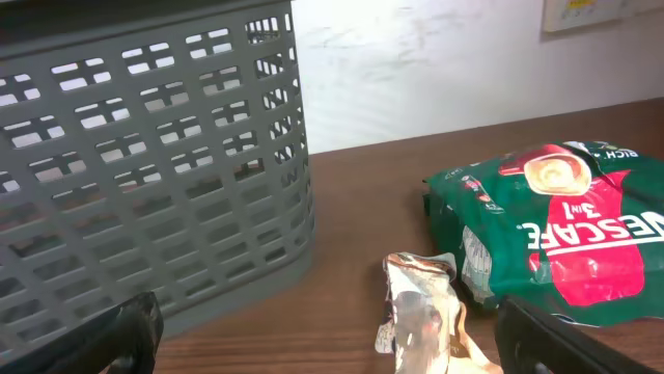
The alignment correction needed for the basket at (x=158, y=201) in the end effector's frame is 12.3 centimeters left and 3.8 centimeters down.
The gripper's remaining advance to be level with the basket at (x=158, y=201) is 14.1 centimeters.
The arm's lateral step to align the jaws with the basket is 12.3 centimeters left.
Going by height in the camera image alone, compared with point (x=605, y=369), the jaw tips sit higher.
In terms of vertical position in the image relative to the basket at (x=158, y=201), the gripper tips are further down.
